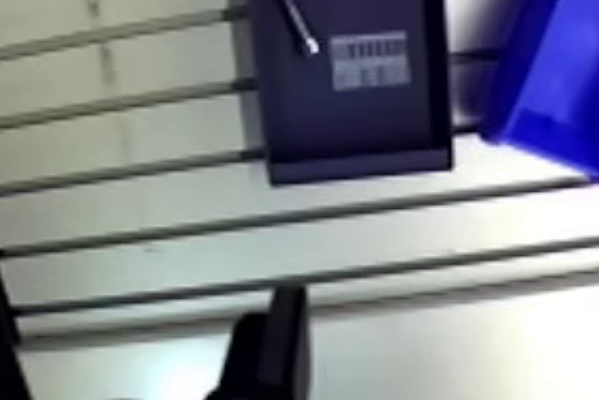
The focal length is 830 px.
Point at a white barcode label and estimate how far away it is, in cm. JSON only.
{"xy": [369, 54], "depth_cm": 54.4}
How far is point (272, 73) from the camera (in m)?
0.545
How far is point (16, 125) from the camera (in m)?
0.558
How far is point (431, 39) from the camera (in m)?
0.536
